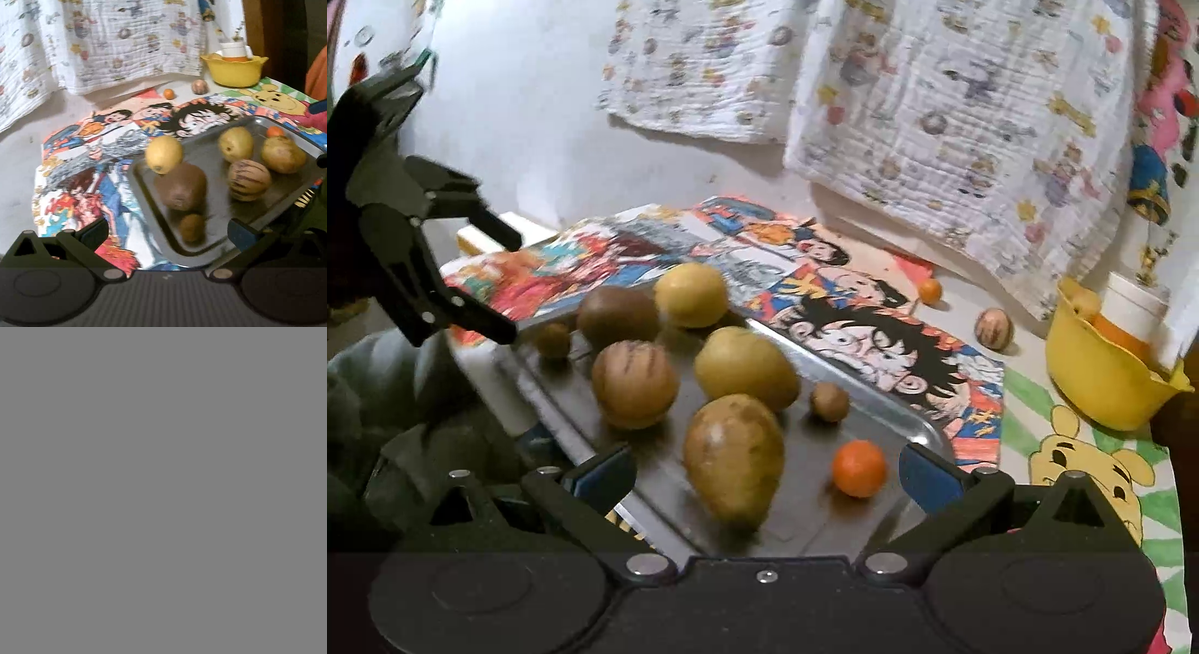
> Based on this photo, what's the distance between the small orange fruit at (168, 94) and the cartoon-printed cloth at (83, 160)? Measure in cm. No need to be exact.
31 cm
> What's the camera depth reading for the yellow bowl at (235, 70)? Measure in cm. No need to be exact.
47 cm
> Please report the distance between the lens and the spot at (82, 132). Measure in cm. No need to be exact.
46 cm
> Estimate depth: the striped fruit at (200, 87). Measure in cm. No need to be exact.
51 cm
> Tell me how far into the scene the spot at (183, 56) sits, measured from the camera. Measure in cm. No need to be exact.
52 cm
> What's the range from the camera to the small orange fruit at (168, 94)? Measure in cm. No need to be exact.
52 cm
